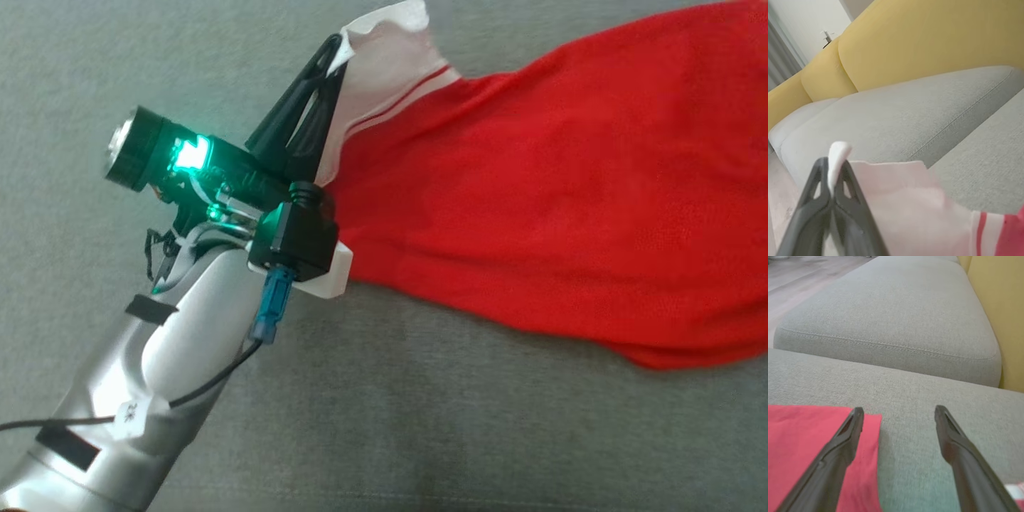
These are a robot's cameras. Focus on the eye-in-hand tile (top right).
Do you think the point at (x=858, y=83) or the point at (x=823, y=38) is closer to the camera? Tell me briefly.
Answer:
Looks like the point at (x=858, y=83).
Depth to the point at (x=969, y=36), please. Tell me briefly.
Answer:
Close to 29.7 inches.
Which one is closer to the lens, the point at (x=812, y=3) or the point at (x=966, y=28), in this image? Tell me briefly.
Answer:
I'd say the point at (x=966, y=28).
